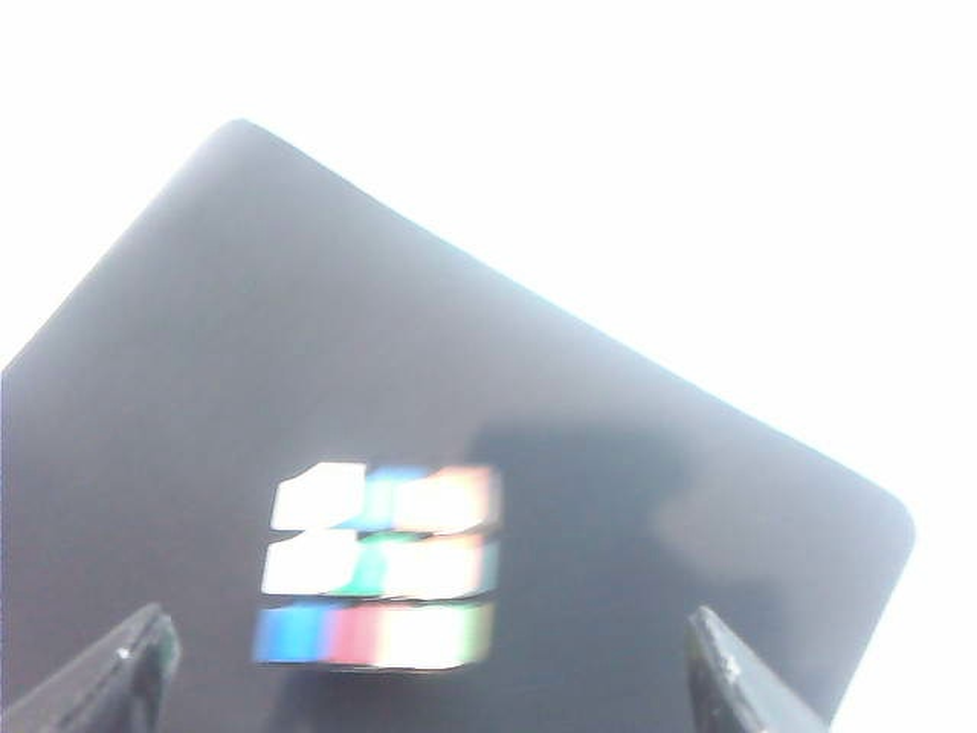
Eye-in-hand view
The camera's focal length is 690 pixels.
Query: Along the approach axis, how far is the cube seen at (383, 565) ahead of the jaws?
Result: 87 mm from the fingertips.
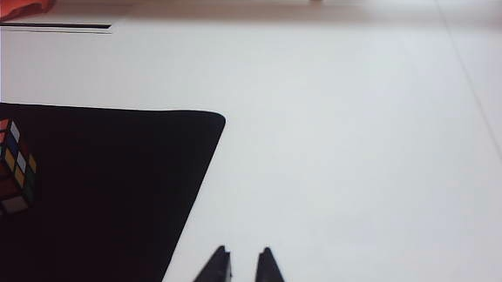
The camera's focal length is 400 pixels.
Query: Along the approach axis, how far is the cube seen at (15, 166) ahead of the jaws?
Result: 182 mm from the fingertips.
